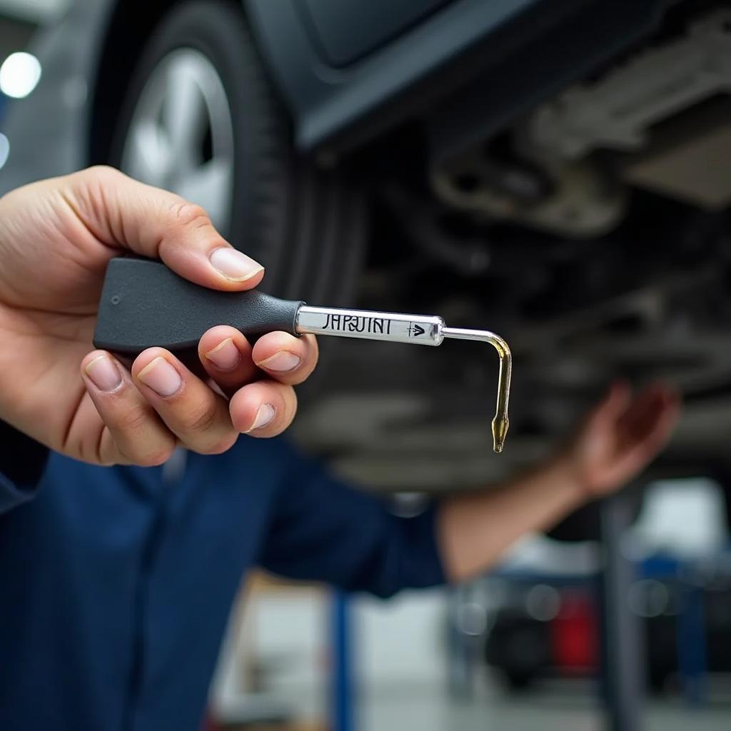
What width must the gripper clear to close on the metal tool shaft near column 415, row 337?
The physical width of the metal tool shaft near column 415, row 337 comes out to 0.011m.

longest dimension the metal tool shaft near column 415, row 337
The length of the metal tool shaft near column 415, row 337 is about 0.082m.

How big is the dipstick tool near column 199, row 308 along its longest side?
Along its longest axis, the dipstick tool near column 199, row 308 measures 0.166m.

